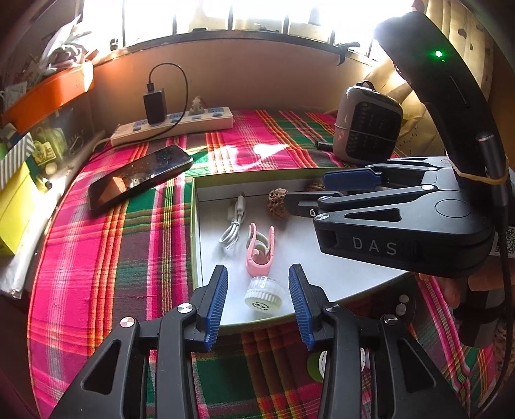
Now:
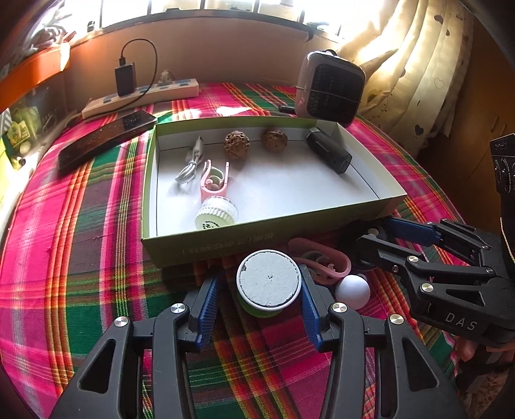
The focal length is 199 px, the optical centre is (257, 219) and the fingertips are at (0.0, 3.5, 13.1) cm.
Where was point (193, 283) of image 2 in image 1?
[241, 350]
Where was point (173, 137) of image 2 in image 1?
[212, 189]
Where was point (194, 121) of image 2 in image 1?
[235, 173]
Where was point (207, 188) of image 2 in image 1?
[254, 260]
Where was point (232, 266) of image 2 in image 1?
[277, 336]
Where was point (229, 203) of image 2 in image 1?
[277, 283]
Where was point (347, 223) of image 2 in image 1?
[381, 289]
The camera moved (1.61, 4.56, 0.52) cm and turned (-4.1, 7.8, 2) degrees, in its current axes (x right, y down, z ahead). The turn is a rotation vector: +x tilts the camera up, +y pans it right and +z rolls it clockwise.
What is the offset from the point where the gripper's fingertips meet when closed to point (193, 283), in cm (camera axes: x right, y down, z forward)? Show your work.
Same point in image 1: (241, 350)
Lens distortion: too large to triangulate
Estimated depth ≈ 12.1 cm
Right of the camera ≈ -4.2 cm
Down from the camera ≈ 4.2 cm
Offset = (right, down, depth) - fingertips = (-4.2, 4.2, 12.1) - (0.0, 3.5, 13.1) = (-4.2, 0.7, -1.0) cm
If I closed now, would that point be between the fingertips? maybe
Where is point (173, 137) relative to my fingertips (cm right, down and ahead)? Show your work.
Same point in image 1: (212, 189)
Lens distortion: too large to triangulate
Estimated depth ≈ 19.0 cm
Right of the camera ≈ -9.2 cm
Down from the camera ≈ -8.9 cm
Offset = (right, down, depth) - fingertips = (-9.2, -8.9, 19.0) - (0.0, 3.5, 13.1) = (-9.2, -12.4, 5.9) cm
If I closed now, would that point be between the fingertips? no
